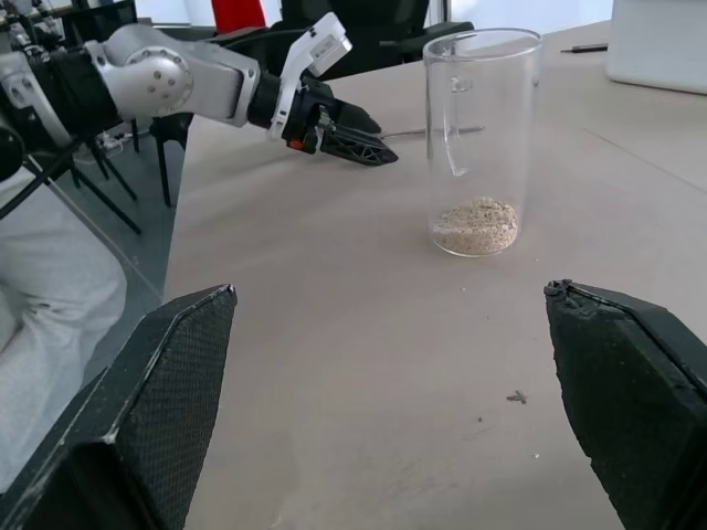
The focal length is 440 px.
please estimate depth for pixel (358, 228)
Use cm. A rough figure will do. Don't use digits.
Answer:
thirty-one centimetres
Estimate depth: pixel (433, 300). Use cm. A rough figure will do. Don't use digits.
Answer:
twenty-four centimetres
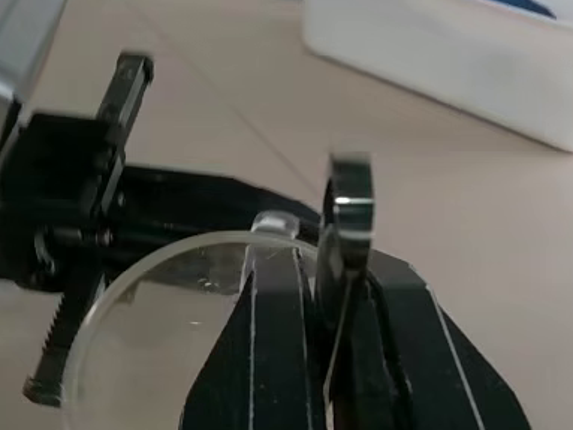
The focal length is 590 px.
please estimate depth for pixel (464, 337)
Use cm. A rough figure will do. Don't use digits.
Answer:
seven centimetres
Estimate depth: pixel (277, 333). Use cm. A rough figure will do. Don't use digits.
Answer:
seven centimetres
